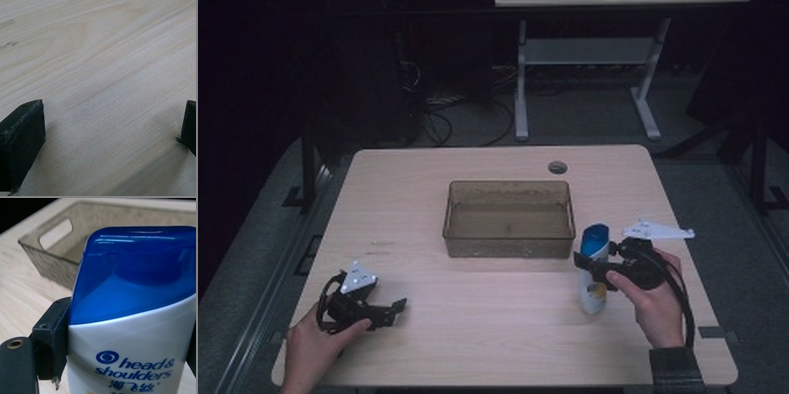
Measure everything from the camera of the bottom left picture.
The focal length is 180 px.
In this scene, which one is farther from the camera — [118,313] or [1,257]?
[1,257]

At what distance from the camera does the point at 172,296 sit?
0.065 m

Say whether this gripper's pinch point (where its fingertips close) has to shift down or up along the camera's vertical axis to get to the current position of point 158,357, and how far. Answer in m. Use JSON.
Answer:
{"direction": "down", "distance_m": 0.019}

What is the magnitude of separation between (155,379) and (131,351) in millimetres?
19

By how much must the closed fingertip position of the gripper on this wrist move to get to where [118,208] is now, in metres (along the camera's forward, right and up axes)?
(0.202, 0.024, 0.163)

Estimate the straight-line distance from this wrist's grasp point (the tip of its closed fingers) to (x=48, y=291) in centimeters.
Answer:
23.1

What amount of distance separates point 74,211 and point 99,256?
336mm

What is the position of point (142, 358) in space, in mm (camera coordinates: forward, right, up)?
(72, 18, -26)

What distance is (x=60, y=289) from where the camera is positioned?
0.315 m

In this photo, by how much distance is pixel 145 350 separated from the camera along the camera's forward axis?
0.232 feet

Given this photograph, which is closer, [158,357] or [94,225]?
[158,357]

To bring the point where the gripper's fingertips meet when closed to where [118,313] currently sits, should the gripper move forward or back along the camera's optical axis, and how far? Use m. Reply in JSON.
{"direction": "back", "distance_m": 0.043}

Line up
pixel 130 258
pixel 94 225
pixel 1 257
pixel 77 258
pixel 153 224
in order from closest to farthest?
pixel 130 258
pixel 153 224
pixel 77 258
pixel 94 225
pixel 1 257

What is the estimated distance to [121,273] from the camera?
0.065 meters

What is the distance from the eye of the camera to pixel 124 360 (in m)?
0.073

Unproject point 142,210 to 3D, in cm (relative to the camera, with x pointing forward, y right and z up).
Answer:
(28.7, 7.3, 14.0)

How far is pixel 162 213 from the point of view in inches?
10.50

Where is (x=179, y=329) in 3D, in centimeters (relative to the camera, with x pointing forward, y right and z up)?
(6.9, 3.2, -1.3)

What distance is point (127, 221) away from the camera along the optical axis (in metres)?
0.321

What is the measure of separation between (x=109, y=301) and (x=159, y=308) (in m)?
0.019

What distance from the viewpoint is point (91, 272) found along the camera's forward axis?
0.223 ft

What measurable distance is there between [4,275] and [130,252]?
15.57 inches

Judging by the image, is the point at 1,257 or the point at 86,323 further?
the point at 1,257

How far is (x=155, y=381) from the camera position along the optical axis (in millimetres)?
77

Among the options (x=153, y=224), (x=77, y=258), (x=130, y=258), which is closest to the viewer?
(x=130, y=258)

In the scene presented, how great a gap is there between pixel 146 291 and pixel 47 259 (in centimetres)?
22.9

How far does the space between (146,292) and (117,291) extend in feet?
0.036
